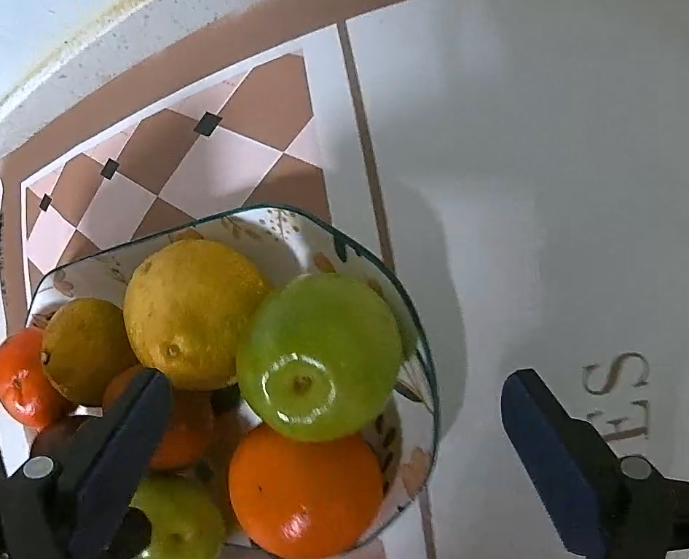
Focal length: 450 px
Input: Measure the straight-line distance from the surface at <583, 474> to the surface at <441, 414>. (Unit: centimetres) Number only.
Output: 11.6
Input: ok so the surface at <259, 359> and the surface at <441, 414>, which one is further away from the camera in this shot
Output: surface at <441, 414>
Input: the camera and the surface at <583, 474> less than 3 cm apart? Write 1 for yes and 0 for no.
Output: 0
